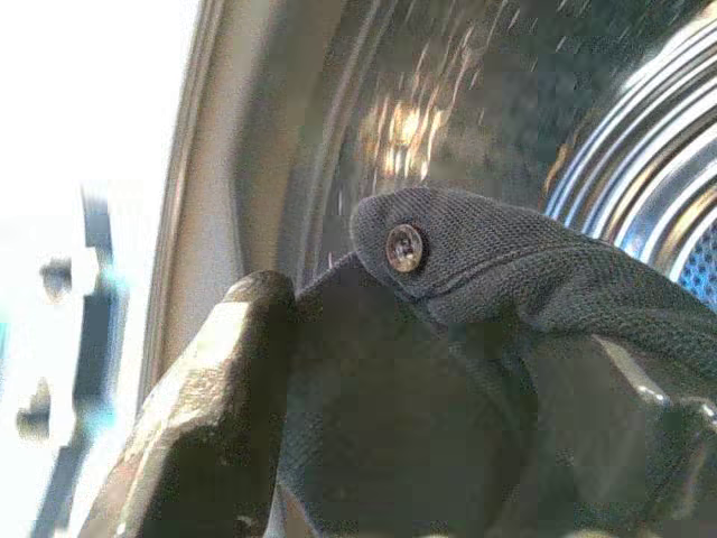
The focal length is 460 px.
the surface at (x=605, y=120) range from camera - 51.2 cm
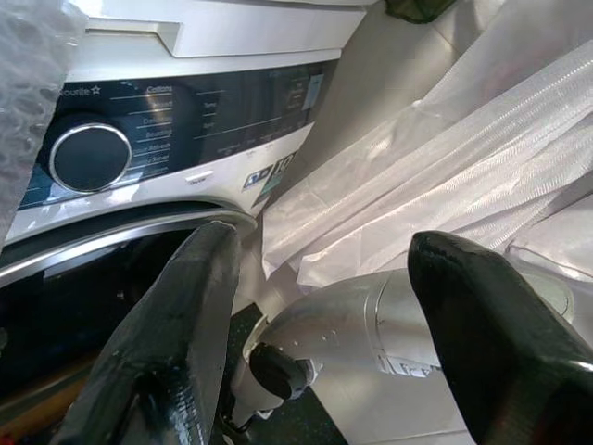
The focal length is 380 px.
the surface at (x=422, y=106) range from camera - 46.3 cm
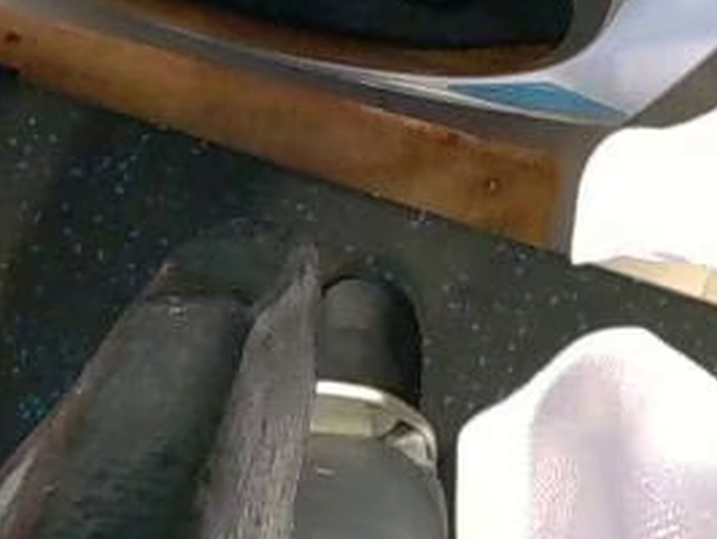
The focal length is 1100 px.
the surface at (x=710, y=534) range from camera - 15.4 cm
